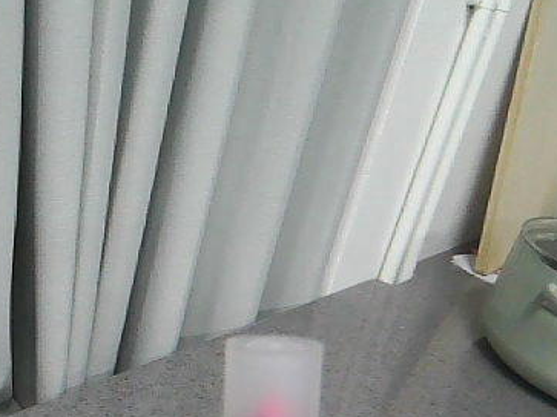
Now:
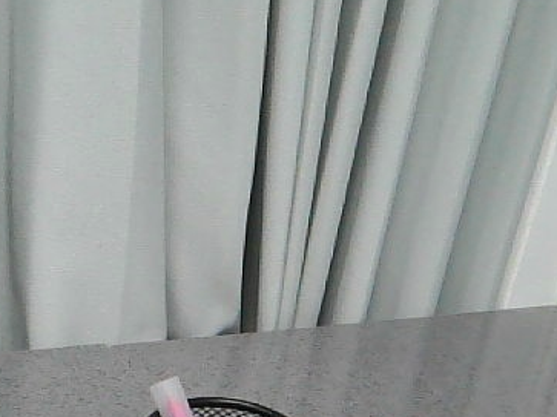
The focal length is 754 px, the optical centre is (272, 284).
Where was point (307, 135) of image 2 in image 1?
[95, 137]
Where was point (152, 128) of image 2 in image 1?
out of view
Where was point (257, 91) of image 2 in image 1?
[14, 81]
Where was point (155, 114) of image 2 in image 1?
out of view
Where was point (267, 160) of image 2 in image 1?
[38, 175]
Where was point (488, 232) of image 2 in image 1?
[315, 216]
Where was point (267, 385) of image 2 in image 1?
out of view
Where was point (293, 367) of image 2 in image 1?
out of view
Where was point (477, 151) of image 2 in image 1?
[308, 130]
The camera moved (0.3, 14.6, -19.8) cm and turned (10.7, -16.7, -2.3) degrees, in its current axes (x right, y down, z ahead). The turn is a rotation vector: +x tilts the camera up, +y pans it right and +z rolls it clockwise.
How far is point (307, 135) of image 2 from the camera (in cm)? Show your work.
Same point in image 1: (95, 137)
Lens distortion: small
Without the rotation = (95, 137) rotated by (-10.7, 16.7, 2.3) degrees = (323, 280)
Shift in y = 280 - 135 = 145 px
Pixels from centre = 280 - 284 = -4 px
Depth = (focal length × move down - pixels from centre × move ahead) / shift = (754 × 14.6 - (-4) × (-19.8)) / 145 = (11008.4 - 79.2) / 145 = 10929.2 / 145 = 75.4 cm
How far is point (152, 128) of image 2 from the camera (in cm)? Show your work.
Same point in image 1: out of view, so can't triangulate
Estimated depth ≈ 62.8 cm
